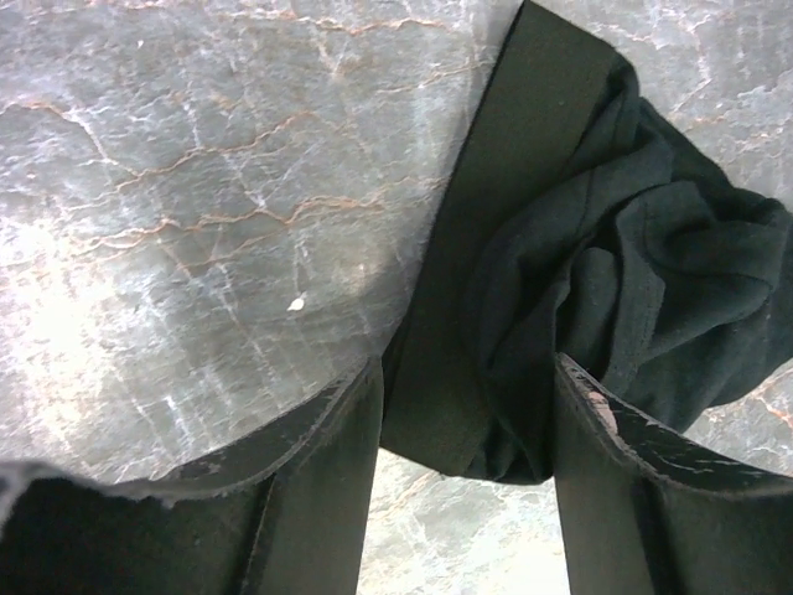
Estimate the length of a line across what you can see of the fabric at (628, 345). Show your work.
True size ≈ 10.4 cm
Opposite edges: (491, 229), (703, 408)
Apparent size = sqrt((703 - 491)^2 + (408 - 229)^2) = 277 px
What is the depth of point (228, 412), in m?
0.162
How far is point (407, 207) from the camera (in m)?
0.181
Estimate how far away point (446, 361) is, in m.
0.186
